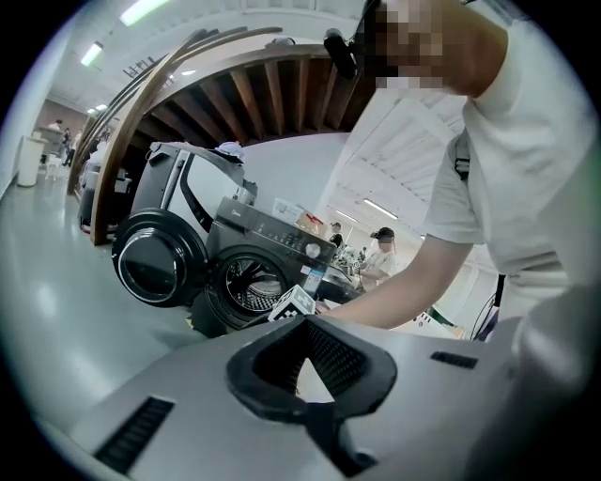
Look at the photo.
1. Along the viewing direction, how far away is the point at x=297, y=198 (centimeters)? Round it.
I'd estimate 202 cm.
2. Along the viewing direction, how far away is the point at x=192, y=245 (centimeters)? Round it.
I'd estimate 53 cm.
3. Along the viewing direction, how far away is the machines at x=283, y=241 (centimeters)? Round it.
I'd estimate 62 cm.
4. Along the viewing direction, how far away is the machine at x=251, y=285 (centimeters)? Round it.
I'd estimate 110 cm.
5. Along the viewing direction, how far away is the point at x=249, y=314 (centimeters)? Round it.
I'd estimate 73 cm.
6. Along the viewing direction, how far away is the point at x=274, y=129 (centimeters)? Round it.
I'd estimate 163 cm.
